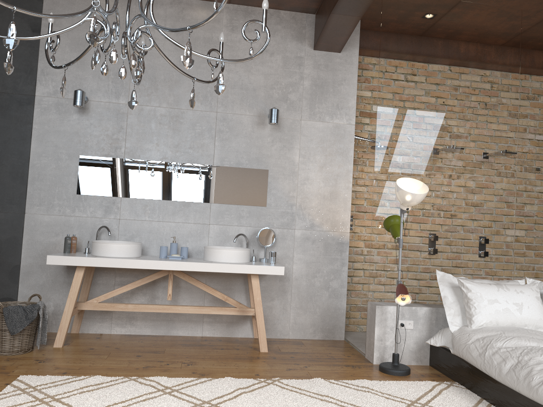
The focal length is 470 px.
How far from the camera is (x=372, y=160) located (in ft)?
17.7

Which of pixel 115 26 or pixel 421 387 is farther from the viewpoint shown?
pixel 421 387

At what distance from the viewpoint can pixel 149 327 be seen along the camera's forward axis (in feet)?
14.9

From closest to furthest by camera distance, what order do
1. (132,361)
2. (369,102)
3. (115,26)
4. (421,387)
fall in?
(115,26)
(421,387)
(132,361)
(369,102)

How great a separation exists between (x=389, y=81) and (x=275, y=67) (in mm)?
1194

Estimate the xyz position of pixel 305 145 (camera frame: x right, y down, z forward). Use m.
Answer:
(0.35, -0.60, 4.85)

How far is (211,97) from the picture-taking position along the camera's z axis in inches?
186

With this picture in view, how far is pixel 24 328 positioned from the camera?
366 centimetres

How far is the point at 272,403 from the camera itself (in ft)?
9.64

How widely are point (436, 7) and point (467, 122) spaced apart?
112cm

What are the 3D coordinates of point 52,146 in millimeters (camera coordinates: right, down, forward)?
(-2094, -546, 4503)

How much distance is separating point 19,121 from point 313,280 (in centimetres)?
313

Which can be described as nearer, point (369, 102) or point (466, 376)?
point (466, 376)

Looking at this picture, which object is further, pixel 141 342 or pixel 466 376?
pixel 141 342

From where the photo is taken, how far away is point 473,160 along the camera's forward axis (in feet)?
14.5

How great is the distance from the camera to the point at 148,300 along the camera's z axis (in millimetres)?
4561

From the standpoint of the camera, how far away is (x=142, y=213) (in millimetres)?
4592

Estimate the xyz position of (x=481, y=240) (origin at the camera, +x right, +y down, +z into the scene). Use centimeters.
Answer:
(196, 34, 439)

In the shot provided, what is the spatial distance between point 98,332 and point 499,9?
16.2ft

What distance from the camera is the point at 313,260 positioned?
480 cm

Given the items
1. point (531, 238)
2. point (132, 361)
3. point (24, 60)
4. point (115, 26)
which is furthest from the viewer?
point (531, 238)

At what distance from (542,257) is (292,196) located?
2459mm

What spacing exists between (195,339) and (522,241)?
3232mm
